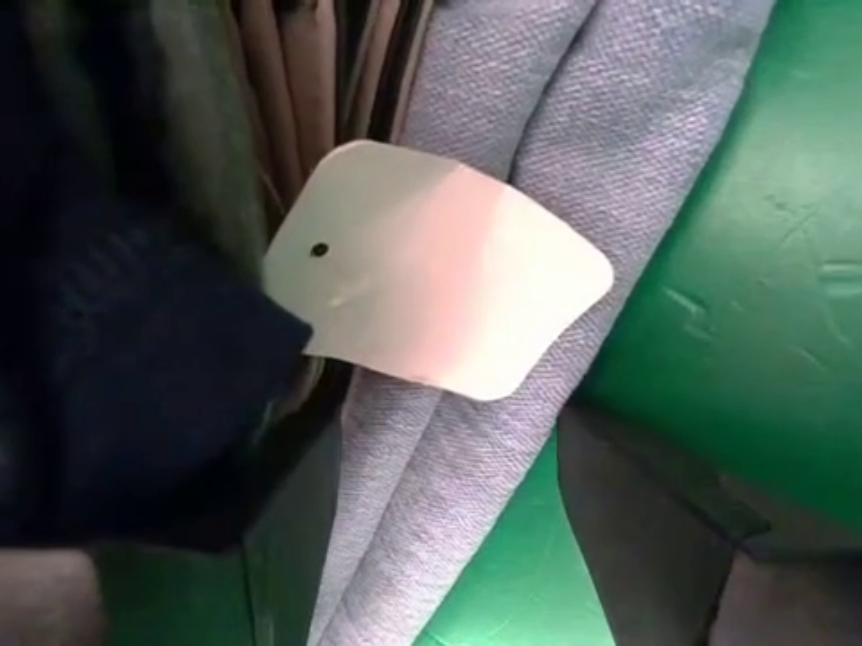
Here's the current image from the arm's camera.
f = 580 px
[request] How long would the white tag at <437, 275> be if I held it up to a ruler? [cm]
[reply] 4.9 cm
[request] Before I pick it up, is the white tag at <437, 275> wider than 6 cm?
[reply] no
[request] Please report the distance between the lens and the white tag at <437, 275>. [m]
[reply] 0.091 m
